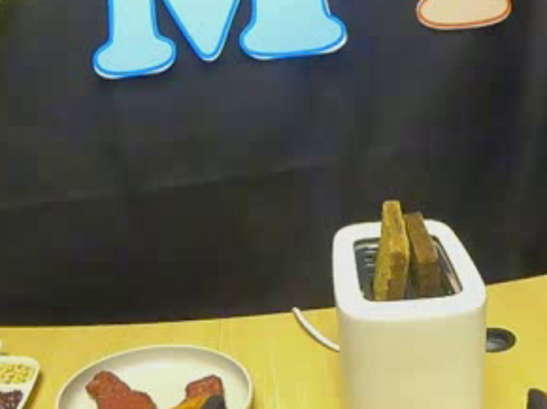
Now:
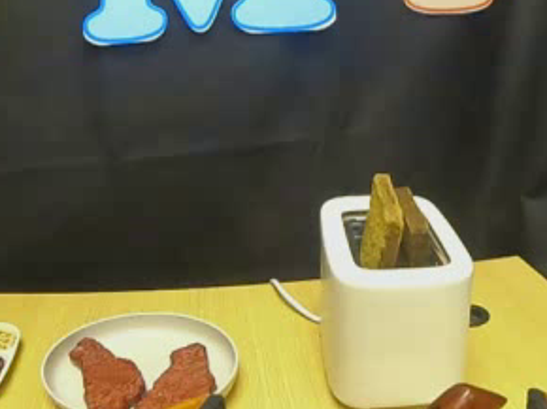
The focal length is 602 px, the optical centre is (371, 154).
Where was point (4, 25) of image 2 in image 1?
[16, 62]
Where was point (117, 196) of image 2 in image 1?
[136, 227]
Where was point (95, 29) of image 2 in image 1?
[105, 62]
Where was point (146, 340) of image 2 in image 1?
[162, 372]
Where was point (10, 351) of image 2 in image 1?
[29, 384]
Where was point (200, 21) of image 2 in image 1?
[209, 50]
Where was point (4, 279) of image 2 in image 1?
[24, 313]
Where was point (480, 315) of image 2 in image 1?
[502, 339]
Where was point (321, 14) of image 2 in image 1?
[331, 36]
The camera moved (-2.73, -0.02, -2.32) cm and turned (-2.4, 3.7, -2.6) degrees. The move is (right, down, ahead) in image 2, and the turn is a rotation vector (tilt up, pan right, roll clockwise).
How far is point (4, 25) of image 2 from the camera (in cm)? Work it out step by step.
Same point in image 1: (16, 62)
Lens distortion: too large to triangulate
Estimated depth ≈ 72.2 cm
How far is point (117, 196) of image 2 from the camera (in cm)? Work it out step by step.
Same point in image 1: (136, 227)
Lens distortion: too large to triangulate
Estimated depth ≈ 83.4 cm
